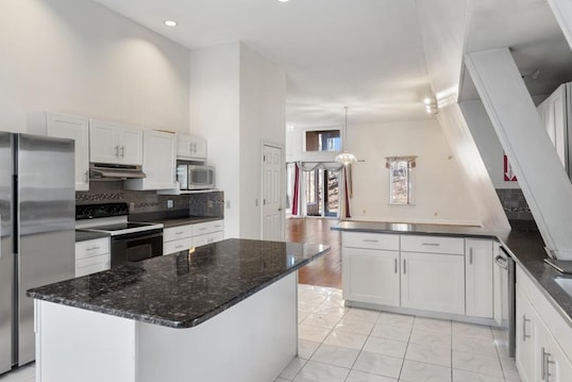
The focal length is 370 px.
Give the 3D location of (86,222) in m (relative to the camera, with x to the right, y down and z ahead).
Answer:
(-2.03, 0.32, 3.67)

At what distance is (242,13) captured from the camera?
4176 millimetres

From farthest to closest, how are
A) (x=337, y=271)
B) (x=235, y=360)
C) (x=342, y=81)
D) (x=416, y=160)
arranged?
1. (x=416, y=160)
2. (x=342, y=81)
3. (x=337, y=271)
4. (x=235, y=360)

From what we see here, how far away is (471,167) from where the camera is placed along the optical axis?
509 centimetres

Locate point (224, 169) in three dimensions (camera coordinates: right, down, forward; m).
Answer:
(-0.84, -0.29, 5.01)

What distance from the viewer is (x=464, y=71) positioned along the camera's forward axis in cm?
321

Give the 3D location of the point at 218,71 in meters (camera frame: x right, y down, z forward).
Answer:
(-0.93, -1.62, 5.08)

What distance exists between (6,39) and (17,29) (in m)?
0.15

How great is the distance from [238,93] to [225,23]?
85 cm

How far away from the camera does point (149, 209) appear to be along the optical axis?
4.63 metres

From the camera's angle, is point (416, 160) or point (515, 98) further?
point (416, 160)

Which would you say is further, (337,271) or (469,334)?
(337,271)

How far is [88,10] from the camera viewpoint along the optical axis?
3.85 metres

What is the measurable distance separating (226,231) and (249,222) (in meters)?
0.34

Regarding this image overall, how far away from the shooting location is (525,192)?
261 cm

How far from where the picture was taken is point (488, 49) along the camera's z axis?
8.44 feet

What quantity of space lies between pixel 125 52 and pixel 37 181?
7.13 ft

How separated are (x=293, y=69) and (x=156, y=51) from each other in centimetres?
231

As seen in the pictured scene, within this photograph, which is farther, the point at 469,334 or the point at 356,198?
the point at 356,198

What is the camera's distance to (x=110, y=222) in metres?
3.95

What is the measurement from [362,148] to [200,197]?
7.34 metres

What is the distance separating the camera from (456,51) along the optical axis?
2887 mm

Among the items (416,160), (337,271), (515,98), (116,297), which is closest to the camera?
(116,297)
